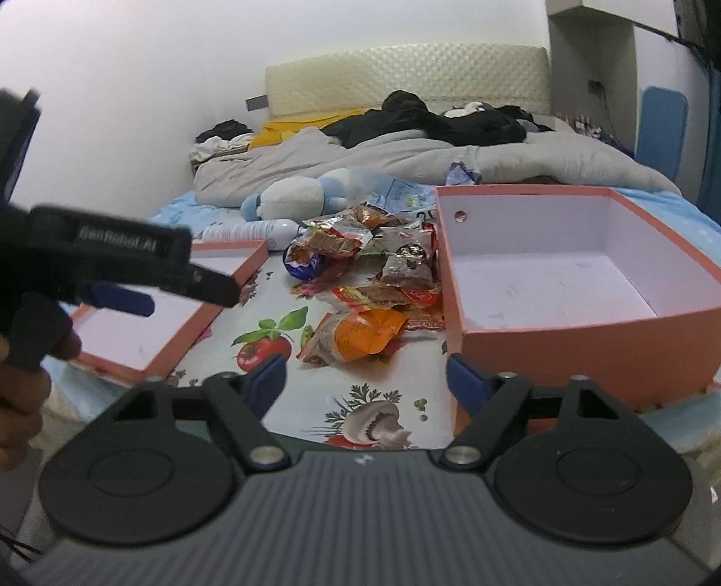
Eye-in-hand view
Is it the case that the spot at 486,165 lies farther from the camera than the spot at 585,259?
yes
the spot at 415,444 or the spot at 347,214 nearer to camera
the spot at 415,444
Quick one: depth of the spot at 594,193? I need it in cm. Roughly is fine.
44 cm
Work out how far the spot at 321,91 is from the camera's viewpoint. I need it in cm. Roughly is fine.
189 cm
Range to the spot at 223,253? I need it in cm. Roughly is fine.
64 cm
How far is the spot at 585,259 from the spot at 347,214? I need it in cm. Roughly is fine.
43 cm
